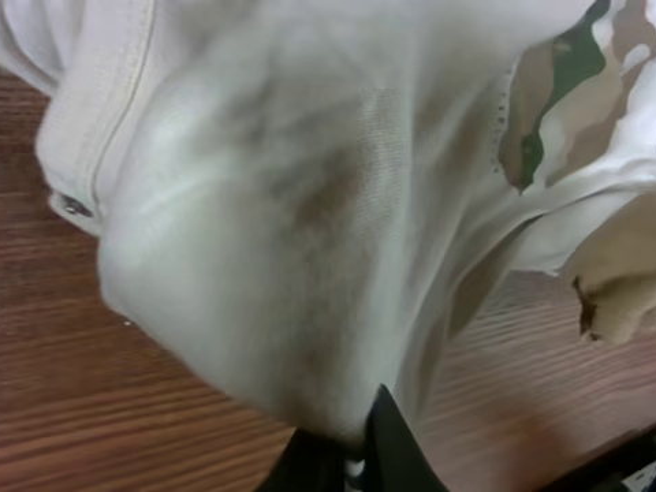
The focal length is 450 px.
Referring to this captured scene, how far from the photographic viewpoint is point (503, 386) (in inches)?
10.76

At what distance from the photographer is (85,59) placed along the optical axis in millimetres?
111

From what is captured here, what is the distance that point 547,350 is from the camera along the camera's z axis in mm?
278

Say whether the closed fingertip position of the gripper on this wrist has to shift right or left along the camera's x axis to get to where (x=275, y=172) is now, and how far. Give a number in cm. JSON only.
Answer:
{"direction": "left", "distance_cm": 2.1}

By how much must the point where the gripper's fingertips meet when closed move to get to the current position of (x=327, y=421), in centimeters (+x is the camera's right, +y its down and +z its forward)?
(-0.6, -0.5, -2.1)

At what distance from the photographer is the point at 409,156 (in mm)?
158

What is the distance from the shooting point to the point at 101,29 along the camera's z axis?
10.8 cm

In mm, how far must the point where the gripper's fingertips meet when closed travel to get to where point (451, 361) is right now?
158

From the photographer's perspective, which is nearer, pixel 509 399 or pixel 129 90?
pixel 129 90

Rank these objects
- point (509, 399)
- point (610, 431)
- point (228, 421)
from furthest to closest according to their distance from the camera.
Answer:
point (610, 431), point (509, 399), point (228, 421)

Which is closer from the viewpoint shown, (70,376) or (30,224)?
(30,224)

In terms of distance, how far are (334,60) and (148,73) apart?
53mm

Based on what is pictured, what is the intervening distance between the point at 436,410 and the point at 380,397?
0.622 feet

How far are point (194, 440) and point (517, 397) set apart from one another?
21.1 cm

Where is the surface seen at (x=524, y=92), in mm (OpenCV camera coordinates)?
(79, -62, 173)

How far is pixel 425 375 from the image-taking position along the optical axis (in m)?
0.226

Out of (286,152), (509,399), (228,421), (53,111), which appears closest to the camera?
(53,111)

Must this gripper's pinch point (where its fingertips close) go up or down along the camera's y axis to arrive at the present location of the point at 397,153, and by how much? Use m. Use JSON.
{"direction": "up", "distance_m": 0.066}

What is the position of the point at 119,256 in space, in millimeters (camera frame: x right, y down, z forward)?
(-53, 3, 117)

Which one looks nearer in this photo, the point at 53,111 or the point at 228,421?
the point at 53,111

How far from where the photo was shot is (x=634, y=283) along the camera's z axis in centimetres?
20.4

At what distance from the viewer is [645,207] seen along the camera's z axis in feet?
0.699

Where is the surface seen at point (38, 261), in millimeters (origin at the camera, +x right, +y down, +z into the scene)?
(-82, 5, 130)

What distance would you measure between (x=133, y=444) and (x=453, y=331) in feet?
0.496

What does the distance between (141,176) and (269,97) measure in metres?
0.043

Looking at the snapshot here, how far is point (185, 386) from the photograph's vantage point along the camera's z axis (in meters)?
0.171

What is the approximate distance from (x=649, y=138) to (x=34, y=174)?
0.873 ft
